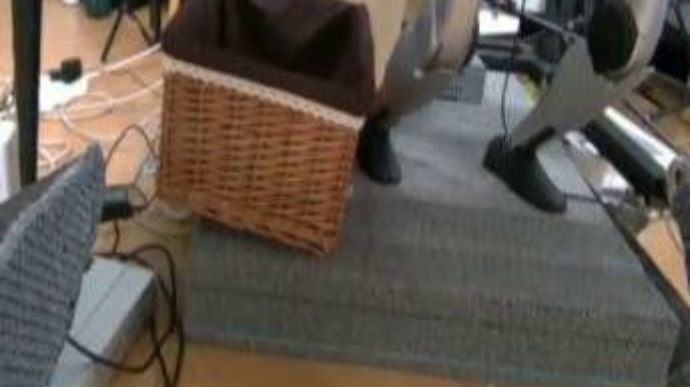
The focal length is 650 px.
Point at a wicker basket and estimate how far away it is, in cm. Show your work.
Position in the image: (255, 157)
Edges: (163, 130), (349, 187)
Span in pixels = √((349 - 163)² + (187 - 130)²) = 195 px
Actual span ≈ 28.6 cm
Depth = focal length × actual span / span in pixels = 650 × 28.6 / 195 = 95.3 cm
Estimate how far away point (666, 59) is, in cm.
204.5
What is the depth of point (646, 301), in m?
1.005
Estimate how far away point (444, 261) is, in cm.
103.7
